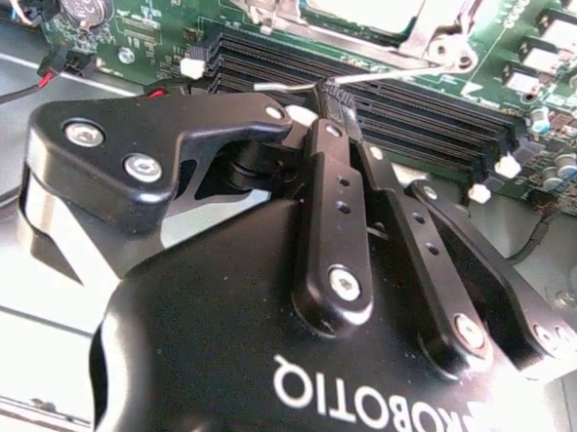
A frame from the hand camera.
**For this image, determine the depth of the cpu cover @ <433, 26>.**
I'd estimate 5.3 inches.

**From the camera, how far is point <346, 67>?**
I'd say 6.2 inches.

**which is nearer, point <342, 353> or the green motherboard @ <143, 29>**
Point <342, 353> is nearer the lens.

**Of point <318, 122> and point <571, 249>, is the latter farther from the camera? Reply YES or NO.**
YES

